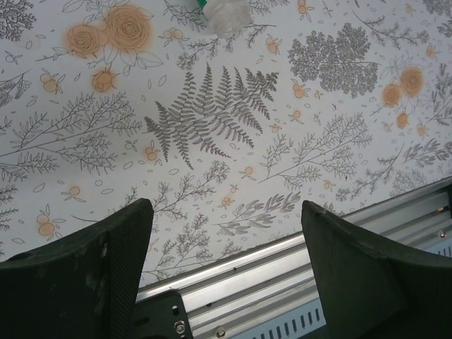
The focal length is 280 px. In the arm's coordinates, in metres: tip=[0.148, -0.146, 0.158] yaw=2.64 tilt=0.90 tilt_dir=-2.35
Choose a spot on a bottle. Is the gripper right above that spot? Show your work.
Bottle: at (228, 15)
Spot straight below the gripper: (180, 186)
Error right in the picture ≈ 0.034 m
Error up in the picture ≈ 0.157 m
Picture right, in the arm's axes = (cos(yaw), sin(yaw)) = (cos(2.64), sin(2.64)) = (-0.877, 0.481)
Picture up, in the arm's axes = (-sin(yaw), cos(yaw)) = (-0.481, -0.877)
Move = error right × picture right + error up × picture up = 0.034 × (-0.877, 0.481) + 0.157 × (-0.481, -0.877) = (-0.105, -0.121) m
Target = tip + move = (0.148, -0.146) + (-0.105, -0.121) = (0.043, -0.267) m
Length of the move = √((-0.105)² + (-0.121)²) = 0.160 m
Lined up (within 0.02 m)? 0.160 ≥ 0.02, so no
